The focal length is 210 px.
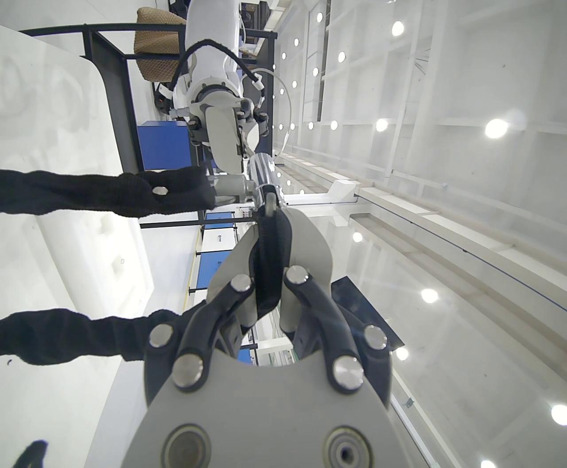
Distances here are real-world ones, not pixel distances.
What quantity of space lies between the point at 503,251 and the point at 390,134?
290.5 cm

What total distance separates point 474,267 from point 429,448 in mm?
2633

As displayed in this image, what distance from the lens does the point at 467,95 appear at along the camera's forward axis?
10.590 feet

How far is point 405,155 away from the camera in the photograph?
4.26m

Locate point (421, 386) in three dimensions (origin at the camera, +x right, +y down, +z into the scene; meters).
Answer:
(2.221, 2.488, 3.197)

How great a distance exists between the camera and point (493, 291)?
10.110 feet

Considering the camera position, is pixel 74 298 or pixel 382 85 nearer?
pixel 74 298

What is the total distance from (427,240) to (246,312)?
4.62m

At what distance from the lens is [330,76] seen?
5.07 m

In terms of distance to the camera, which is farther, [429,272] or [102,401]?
[429,272]

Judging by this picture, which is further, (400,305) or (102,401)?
(400,305)

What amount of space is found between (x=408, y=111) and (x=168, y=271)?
200.65 inches

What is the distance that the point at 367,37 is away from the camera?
4164mm

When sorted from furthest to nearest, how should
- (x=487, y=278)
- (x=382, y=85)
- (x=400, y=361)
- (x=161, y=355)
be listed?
(x=382, y=85)
(x=400, y=361)
(x=487, y=278)
(x=161, y=355)

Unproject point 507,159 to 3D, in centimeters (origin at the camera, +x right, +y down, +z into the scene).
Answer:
(343.7, -105.9, 298.1)

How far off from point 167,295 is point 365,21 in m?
6.28

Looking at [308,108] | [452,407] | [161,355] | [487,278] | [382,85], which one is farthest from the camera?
[308,108]

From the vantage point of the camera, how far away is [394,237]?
4343mm

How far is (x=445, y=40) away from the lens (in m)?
3.23

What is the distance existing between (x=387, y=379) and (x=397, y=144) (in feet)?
16.82

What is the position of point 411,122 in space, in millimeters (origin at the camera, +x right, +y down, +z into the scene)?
(2552, -2083, 4026)

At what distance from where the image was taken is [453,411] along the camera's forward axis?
9.042 feet

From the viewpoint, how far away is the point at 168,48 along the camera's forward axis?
2.731ft
